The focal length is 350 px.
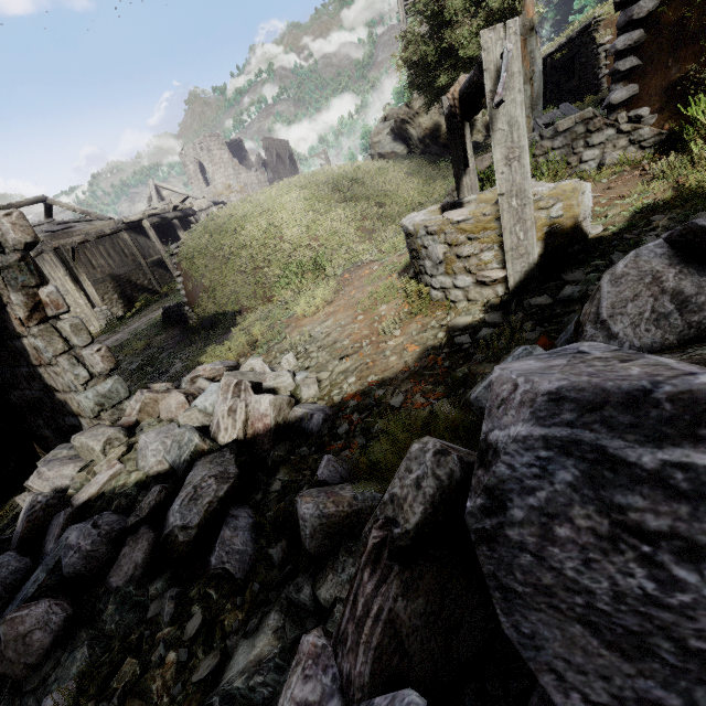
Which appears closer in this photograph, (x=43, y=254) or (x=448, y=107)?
(x=448, y=107)

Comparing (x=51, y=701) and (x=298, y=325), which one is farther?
(x=298, y=325)

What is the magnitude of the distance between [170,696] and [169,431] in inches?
83.8

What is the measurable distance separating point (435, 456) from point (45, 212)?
108 feet

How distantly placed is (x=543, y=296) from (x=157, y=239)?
84.1ft

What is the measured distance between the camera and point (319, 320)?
5949mm

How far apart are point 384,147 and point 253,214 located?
2090cm

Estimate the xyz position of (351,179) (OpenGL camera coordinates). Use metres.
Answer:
(-0.06, 5.91, -12.01)

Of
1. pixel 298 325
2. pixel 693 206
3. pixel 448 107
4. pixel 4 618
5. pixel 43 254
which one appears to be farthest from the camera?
pixel 43 254

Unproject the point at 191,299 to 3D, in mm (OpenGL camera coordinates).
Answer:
(-6606, 2187, -14430)

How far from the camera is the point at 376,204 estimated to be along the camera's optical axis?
1091cm

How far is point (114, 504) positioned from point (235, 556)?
1.56 meters

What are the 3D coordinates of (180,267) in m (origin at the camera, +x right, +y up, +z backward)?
(-6.93, 3.43, -14.16)

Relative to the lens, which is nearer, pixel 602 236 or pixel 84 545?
pixel 84 545

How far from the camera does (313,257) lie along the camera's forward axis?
9.68 m

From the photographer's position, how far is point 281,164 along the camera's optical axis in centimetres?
4653

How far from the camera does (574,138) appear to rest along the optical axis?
527 cm

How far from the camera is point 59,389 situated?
190 inches

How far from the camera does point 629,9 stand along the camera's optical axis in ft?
14.7

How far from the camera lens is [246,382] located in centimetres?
349

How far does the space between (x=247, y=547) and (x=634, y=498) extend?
2.30m

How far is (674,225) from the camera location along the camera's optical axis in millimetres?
3066

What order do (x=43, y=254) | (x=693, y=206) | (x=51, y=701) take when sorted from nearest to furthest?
(x=51, y=701) < (x=693, y=206) < (x=43, y=254)
